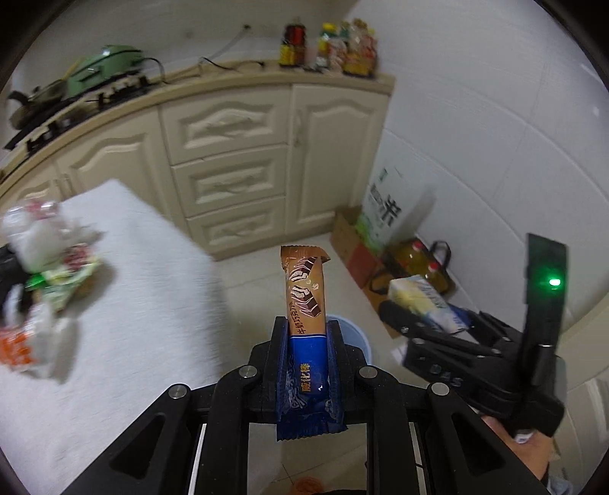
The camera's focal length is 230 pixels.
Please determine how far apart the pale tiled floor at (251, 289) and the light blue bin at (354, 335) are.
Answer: Around 48.3 cm
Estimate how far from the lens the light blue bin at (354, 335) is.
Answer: Around 75.8 cm
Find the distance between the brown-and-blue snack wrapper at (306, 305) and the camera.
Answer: Around 10.8 cm
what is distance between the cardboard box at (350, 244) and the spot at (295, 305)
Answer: Around 102.3 cm
